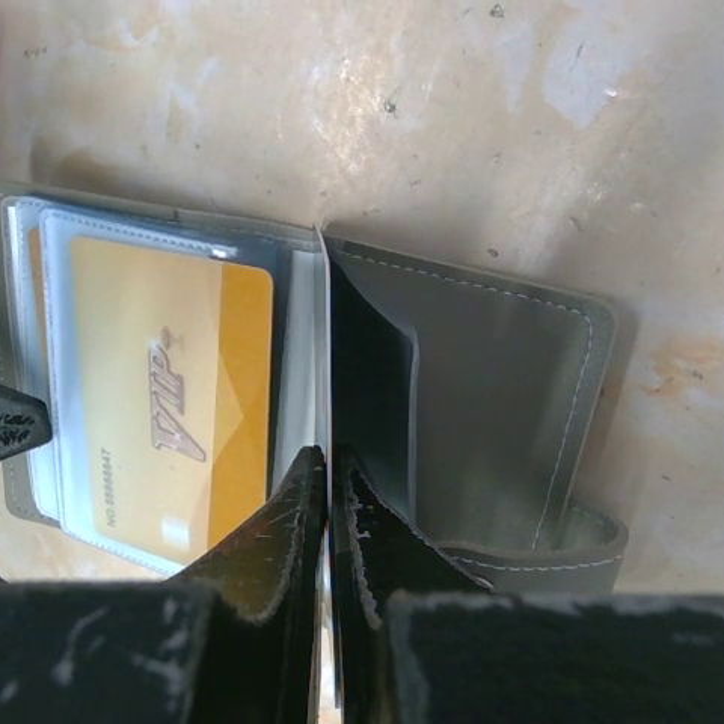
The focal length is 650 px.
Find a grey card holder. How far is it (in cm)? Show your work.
Position in the image: (483, 370)
Edge pixels: (333, 419), (591, 413)
Span in pixels = sqrt((591 - 333)**2 + (419 - 413)**2) = 258 px
Real span ~ 5.4 cm
Depth = focal length * real span / span in pixels = 650 * 5.4 / 258 = 13.6 cm
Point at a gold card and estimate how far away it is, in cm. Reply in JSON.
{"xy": [172, 308], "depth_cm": 14.8}
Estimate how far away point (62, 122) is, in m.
0.176
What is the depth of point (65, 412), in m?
0.171
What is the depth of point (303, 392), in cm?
15.0
